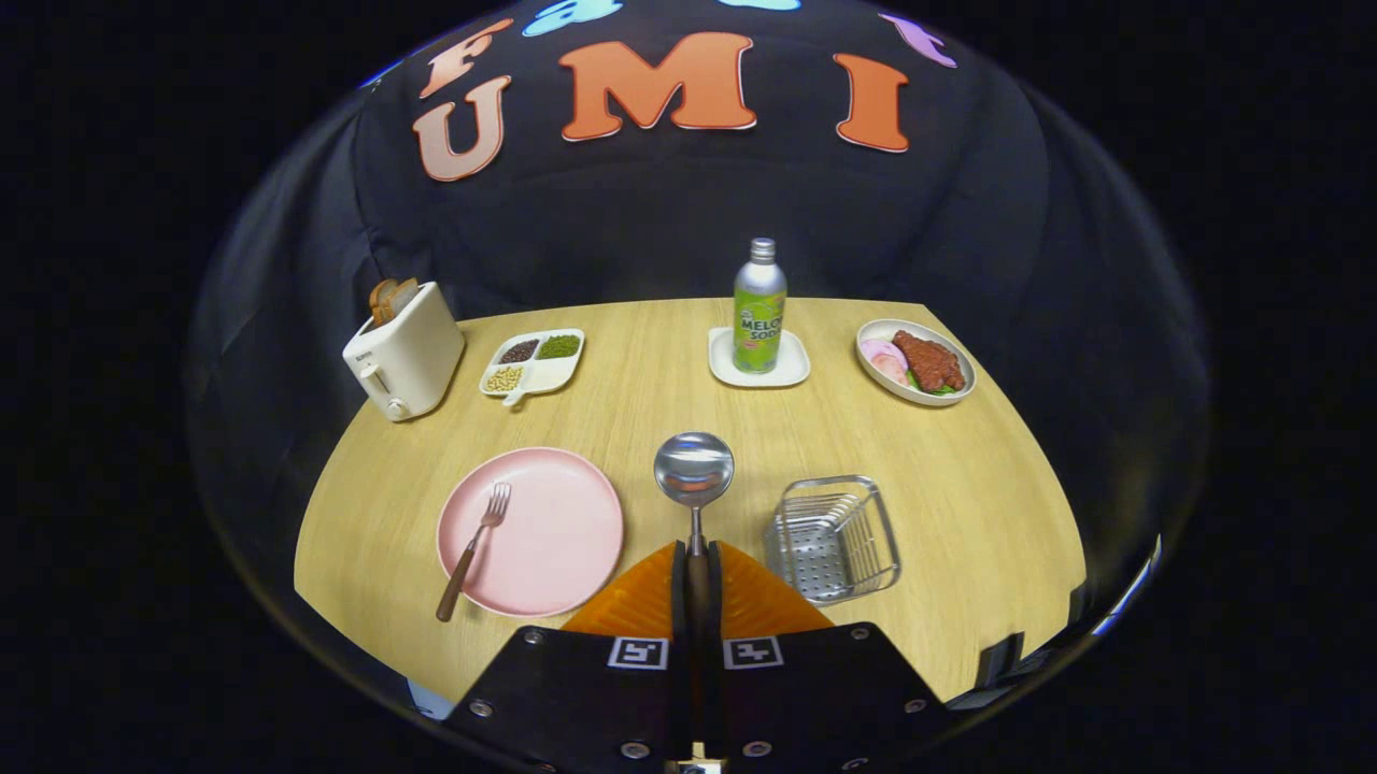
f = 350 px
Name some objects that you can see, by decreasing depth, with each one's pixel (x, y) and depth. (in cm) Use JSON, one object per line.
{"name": "white divided dish", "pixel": [793, 367], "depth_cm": 45.8}
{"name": "white divided dish", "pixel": [537, 376], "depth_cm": 45.4}
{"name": "brown fried meat", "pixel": [934, 367], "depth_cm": 40.2}
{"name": "white toaster", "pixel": [406, 364], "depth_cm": 35.6}
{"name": "green soda bottle", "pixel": [760, 287], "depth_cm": 35.5}
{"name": "fork with wooden handle", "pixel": [498, 501], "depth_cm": 31.0}
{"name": "pink plate", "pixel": [558, 540], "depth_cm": 28.4}
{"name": "metal wire basket", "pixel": [832, 540], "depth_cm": 27.1}

